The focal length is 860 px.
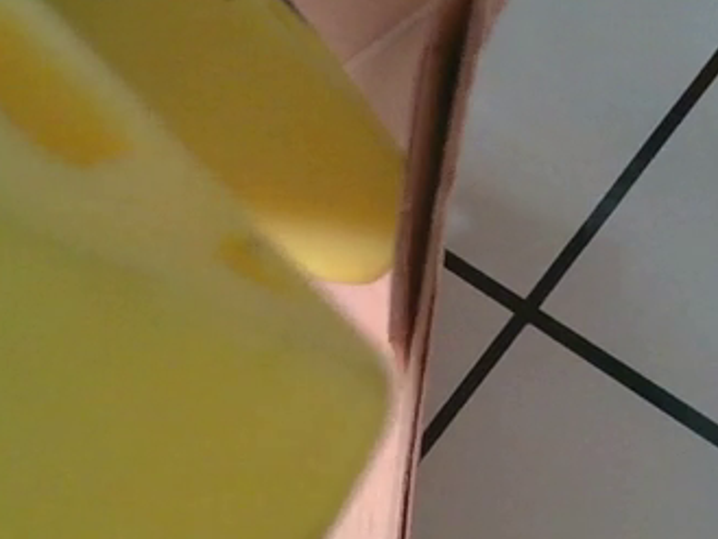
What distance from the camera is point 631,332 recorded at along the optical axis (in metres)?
0.18

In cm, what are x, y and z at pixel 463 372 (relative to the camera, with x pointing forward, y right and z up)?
(19.6, 2.4, -2.4)

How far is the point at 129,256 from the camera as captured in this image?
37 millimetres

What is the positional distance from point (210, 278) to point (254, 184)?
6.6 cm

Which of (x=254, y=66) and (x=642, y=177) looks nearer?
(x=254, y=66)

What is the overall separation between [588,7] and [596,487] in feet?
0.39

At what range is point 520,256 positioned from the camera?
0.662 ft

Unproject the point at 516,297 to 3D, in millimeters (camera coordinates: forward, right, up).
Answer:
(198, 36, -7)

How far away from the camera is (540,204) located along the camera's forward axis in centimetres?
20.5

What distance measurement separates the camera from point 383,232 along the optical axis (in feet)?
0.37

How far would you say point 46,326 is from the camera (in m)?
0.03

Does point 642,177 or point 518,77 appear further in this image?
point 518,77

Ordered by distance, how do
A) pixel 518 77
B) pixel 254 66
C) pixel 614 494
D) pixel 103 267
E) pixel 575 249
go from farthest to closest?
pixel 518 77
pixel 575 249
pixel 614 494
pixel 254 66
pixel 103 267

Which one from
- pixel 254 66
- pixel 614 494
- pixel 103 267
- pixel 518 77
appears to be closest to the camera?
pixel 103 267

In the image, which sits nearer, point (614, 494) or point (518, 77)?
point (614, 494)

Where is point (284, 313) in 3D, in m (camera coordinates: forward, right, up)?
(0.046, -0.004, -0.002)

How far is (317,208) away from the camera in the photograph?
10.9 centimetres

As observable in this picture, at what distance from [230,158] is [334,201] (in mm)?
14

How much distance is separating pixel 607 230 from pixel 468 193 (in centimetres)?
3.6

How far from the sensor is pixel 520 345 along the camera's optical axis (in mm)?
193

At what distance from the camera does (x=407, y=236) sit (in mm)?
108

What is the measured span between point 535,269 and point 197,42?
12.0cm

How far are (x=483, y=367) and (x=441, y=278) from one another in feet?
0.08
